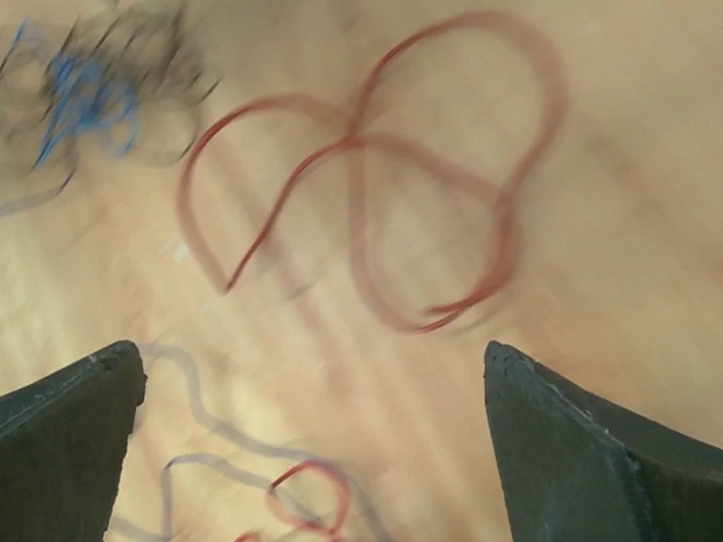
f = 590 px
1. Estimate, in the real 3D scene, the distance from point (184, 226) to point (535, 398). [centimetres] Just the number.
29.4
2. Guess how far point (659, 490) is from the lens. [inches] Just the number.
2.7
